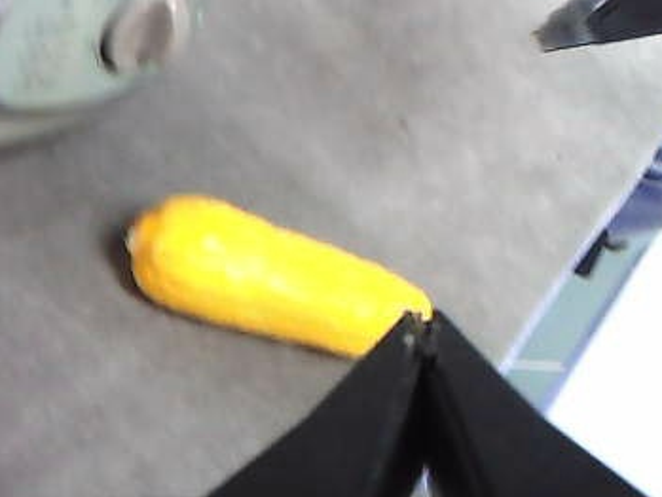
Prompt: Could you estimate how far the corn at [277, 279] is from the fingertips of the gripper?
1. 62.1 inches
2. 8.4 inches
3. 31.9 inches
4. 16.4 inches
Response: 2

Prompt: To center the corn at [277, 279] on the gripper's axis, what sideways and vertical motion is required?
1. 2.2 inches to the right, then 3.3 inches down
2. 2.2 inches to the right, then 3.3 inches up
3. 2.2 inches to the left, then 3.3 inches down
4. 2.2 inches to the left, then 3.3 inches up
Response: 3

